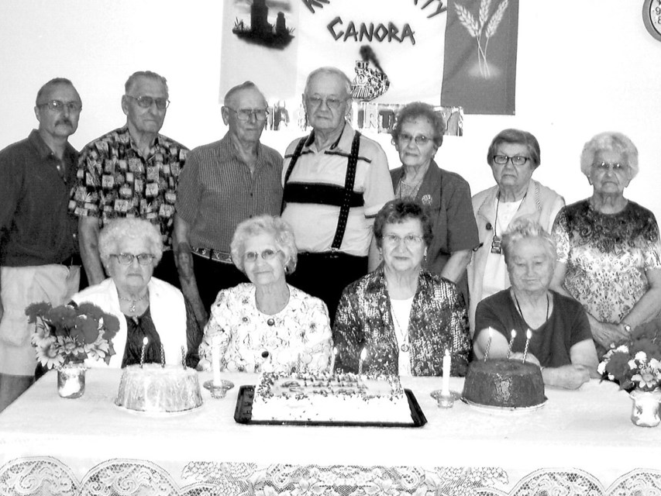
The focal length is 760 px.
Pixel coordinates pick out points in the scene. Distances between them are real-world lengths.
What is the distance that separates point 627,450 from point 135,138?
2.74 metres

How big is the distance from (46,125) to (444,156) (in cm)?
217

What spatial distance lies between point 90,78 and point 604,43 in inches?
114

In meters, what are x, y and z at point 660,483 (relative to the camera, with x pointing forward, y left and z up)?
(1.89, -0.82, -0.58)

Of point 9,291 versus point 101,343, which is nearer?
point 101,343

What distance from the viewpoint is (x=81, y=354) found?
227 centimetres

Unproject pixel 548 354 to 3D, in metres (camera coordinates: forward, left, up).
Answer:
(2.84, -0.81, -0.40)

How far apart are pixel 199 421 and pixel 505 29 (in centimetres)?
309

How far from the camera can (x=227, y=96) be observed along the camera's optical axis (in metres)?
3.83

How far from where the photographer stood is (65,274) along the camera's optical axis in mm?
3935

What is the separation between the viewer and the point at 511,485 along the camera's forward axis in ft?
6.19

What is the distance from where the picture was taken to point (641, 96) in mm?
4326

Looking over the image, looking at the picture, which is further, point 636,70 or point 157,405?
point 636,70

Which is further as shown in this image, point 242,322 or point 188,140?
point 188,140

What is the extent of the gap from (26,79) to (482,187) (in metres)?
2.65

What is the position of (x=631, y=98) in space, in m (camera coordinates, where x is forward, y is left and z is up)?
(4.33, -1.71, 0.85)

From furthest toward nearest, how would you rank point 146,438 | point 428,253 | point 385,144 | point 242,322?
point 385,144 → point 428,253 → point 242,322 → point 146,438

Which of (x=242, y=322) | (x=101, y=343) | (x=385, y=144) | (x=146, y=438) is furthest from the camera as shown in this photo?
(x=385, y=144)

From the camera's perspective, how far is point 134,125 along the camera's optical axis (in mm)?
3796

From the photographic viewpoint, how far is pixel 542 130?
14.1 ft

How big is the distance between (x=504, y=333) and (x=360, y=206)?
1.04 meters

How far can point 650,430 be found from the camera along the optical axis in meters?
2.06

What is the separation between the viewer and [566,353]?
282 centimetres
